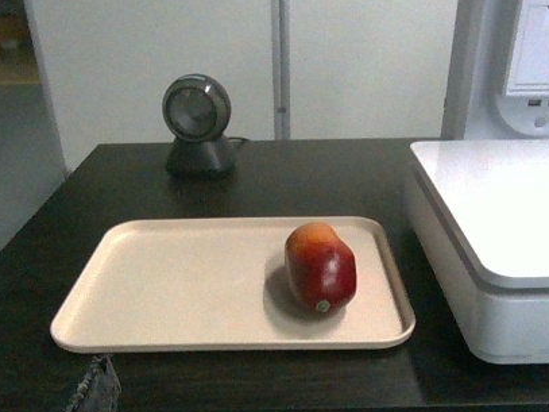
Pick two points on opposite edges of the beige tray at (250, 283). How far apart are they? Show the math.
Real span: about 29.9 cm
Opposite edges: (74, 286), (401, 281)
Span in the image = sqrt((401 - 74)^2 + (286 - 281)^2) = 327 px
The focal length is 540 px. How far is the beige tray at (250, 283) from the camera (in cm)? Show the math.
Distance = focal length * real span / span in the image = 540 * 29.9 / 327 = 49.4 cm
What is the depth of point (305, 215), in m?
0.639
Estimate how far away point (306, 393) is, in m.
0.392
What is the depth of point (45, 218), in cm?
65.2
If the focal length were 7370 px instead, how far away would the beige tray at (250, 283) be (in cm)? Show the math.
Distance = focal length * real span / span in the image = 7370 * 29.9 / 327 = 673.9 cm
